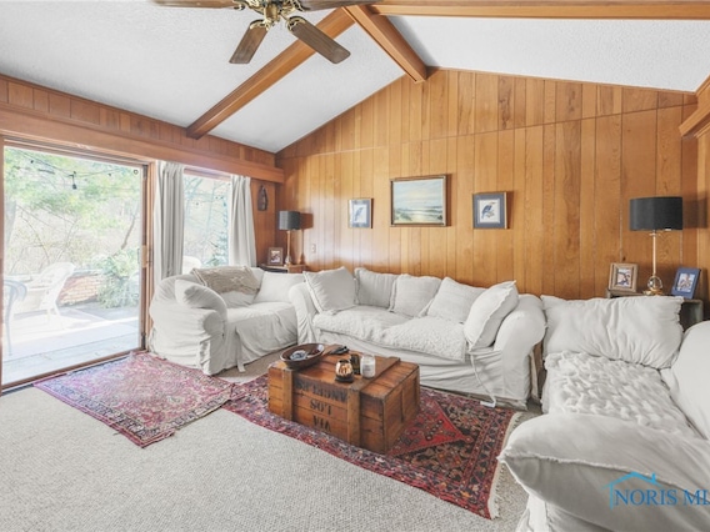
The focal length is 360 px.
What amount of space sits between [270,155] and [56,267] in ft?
9.90

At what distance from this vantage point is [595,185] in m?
3.38

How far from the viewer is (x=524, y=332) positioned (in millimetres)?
2751

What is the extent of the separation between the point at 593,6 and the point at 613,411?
2.34 meters

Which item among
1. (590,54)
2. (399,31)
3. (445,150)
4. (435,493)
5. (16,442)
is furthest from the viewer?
(445,150)

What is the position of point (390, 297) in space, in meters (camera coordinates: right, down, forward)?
(0.41, 0.37, 4.20)

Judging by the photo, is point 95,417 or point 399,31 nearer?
point 95,417

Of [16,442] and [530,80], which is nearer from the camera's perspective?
[16,442]

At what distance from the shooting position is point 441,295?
148 inches

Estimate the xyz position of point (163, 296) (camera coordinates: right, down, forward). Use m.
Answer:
(-2.01, 0.32, 3.69)

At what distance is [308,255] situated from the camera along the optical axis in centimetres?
518

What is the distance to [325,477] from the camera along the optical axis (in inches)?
75.8

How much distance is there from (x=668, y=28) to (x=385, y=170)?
270 centimetres

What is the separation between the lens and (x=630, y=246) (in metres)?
3.27

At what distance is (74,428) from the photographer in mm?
2346

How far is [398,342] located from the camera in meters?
3.22

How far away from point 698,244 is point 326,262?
3749 millimetres

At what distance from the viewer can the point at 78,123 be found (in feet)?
10.3

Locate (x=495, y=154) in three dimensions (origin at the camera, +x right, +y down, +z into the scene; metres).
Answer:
(1.46, -1.17, 3.81)

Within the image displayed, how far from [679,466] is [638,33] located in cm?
280

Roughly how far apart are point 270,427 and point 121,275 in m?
2.67

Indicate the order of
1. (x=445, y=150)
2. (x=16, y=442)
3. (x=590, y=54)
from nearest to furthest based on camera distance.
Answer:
(x=16, y=442), (x=590, y=54), (x=445, y=150)
